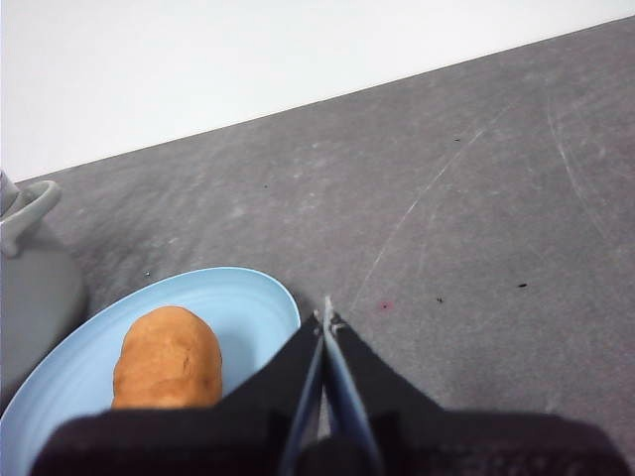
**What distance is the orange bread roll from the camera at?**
24.0cm

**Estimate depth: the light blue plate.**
32.9cm

